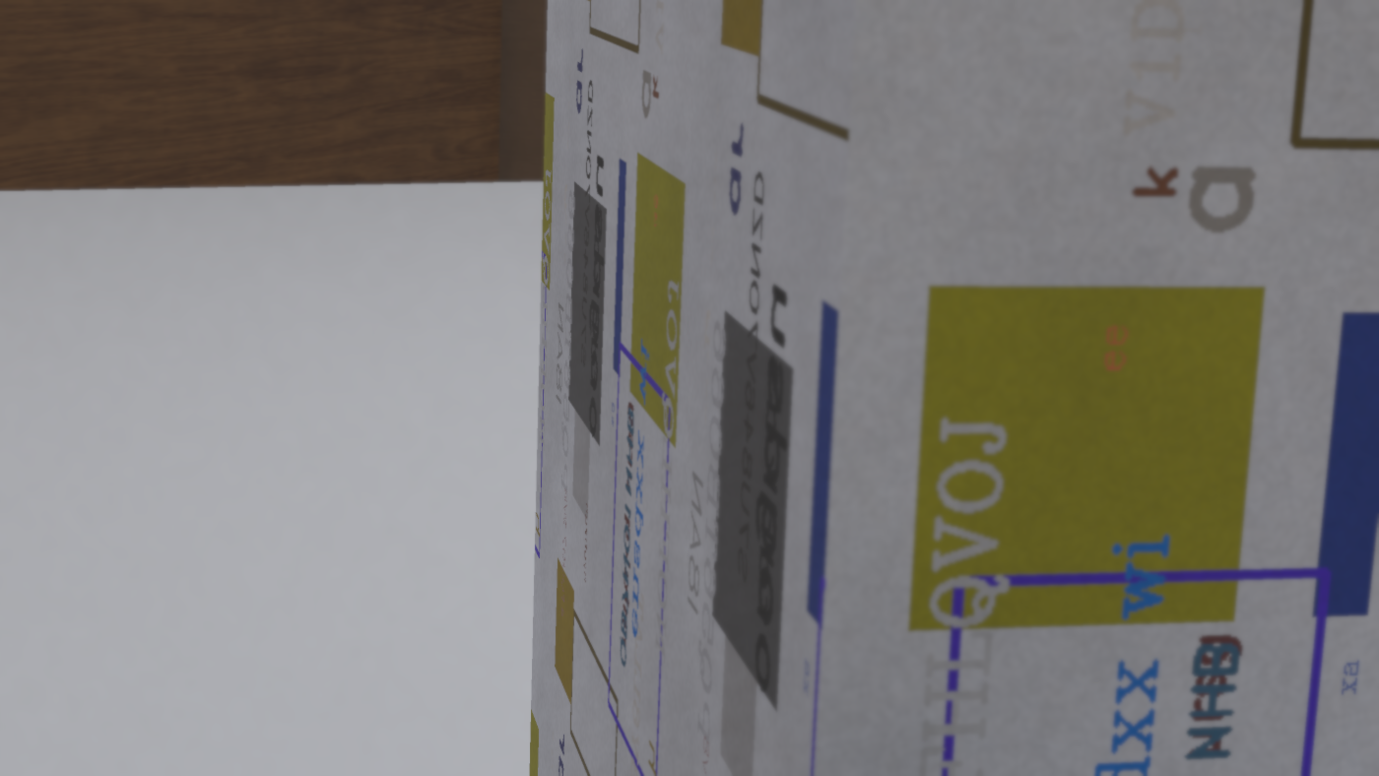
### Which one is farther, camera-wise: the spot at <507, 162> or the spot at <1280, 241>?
The spot at <507, 162>

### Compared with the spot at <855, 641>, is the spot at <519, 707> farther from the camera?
Yes

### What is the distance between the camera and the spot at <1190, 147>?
18.2cm

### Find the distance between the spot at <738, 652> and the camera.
21.6cm

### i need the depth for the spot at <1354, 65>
18.4cm

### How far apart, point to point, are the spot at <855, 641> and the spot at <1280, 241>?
4.8cm

